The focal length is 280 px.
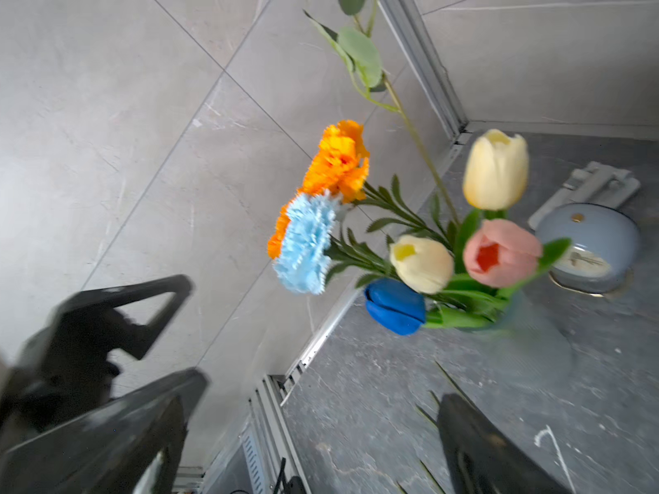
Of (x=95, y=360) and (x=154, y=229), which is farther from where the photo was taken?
(x=154, y=229)

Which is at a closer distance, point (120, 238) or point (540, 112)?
point (120, 238)

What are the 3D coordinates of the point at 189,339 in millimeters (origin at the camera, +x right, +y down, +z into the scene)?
(-289, 177, 552)

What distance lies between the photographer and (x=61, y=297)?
16.50 inches

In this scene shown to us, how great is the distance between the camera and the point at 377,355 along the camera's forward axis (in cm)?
51.0

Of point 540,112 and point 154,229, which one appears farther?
point 540,112

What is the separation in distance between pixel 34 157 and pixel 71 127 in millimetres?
61

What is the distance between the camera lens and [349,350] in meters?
0.555

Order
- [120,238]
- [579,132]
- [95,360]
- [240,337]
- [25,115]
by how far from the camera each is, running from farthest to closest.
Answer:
[240,337], [579,132], [120,238], [25,115], [95,360]

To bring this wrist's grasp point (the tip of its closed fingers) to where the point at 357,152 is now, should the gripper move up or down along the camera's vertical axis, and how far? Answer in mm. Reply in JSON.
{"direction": "up", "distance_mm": 115}

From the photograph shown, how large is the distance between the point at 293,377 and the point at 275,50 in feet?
2.006

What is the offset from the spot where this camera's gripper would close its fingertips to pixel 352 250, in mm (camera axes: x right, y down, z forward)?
(21, -48, 113)

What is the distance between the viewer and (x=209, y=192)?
0.470m

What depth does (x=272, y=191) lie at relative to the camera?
20.53 inches

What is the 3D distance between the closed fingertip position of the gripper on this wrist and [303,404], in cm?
53.9

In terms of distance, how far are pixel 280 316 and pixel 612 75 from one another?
2.166 ft

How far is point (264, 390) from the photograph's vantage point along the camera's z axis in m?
0.655

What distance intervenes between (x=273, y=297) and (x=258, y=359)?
160 millimetres

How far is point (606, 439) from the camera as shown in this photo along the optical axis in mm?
302

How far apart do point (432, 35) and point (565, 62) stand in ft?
0.708

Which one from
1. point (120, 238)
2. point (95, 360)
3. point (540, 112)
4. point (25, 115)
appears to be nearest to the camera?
point (95, 360)

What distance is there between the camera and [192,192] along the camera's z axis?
1.500 feet

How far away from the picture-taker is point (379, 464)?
0.427 metres

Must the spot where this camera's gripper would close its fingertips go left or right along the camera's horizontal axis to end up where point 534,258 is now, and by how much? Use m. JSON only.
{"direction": "right", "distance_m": 0.110}

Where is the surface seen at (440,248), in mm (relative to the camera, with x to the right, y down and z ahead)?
(67, 1, 174)

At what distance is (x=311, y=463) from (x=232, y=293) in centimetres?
32.9

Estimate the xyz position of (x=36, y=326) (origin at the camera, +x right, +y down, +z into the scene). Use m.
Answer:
(-0.469, 0.119, 0.416)
